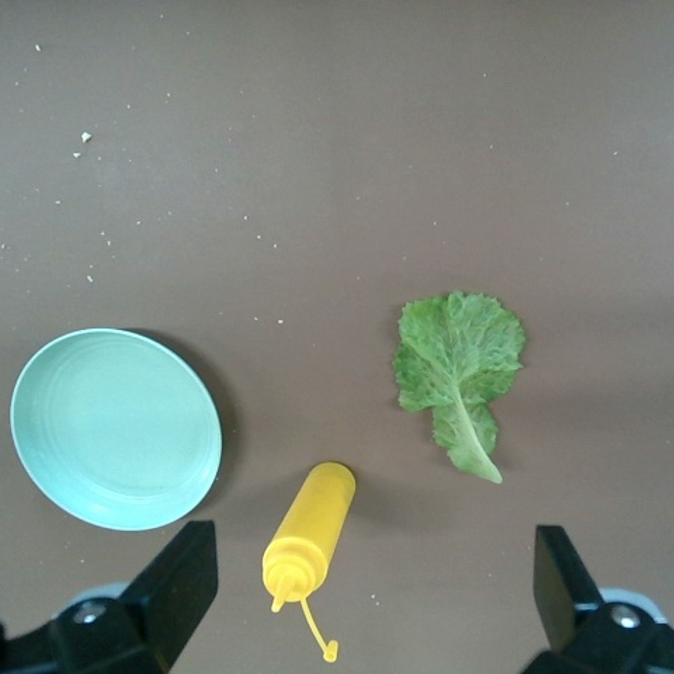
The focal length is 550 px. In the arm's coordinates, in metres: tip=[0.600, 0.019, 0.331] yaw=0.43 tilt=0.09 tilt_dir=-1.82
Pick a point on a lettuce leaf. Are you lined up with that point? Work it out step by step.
Lettuce leaf: pixel (461, 340)
Spot straight below the gripper: (420, 342)
Offset right in the picture ~ 0.035 m
Offset up in the picture ~ 0.000 m
Picture right, in the arm's axes = (cos(yaw), sin(yaw)) = (cos(0.43), sin(0.43)) = (0.909, 0.417)
Picture up, in the arm's axes = (-sin(yaw), cos(yaw)) = (-0.417, 0.909)
Move = offset right * picture right + offset up * picture up = 0.035 * (0.909, 0.417) + 0.000 * (-0.417, 0.909) = (0.032, 0.015) m
Target = tip + move = (0.600, 0.019) + (0.032, 0.015) = (0.632, 0.034) m
Length of the move = sqrt(0.032**2 + 0.015**2) = 0.035 m
Lined up (within 0.02 m)? 0.035 >= 0.02, so no
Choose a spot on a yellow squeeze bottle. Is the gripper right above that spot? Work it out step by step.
Yellow squeeze bottle: pixel (298, 553)
Spot straight below the gripper: (420, 342)
Offset right in the picture ~ -0.081 m
Offset up in the picture ~ -0.126 m
Picture right, in the arm's axes = (cos(yaw), sin(yaw)) = (cos(0.43), sin(0.43)) = (0.909, 0.417)
Picture up, in the arm's axes = (-sin(yaw), cos(yaw)) = (-0.417, 0.909)
Move = offset right * picture right + offset up * picture up = -0.081 * (0.909, 0.417) + (-0.126) * (-0.417, 0.909) = (-0.021, -0.148) m
Target = tip + move = (0.600, 0.019) + (-0.021, -0.148) = (0.579, -0.129) m
Length of the move = sqrt((-0.021)**2 + (-0.148)**2) = 0.149 m
Lined up (within 0.02 m)? 0.149 >= 0.02, so no
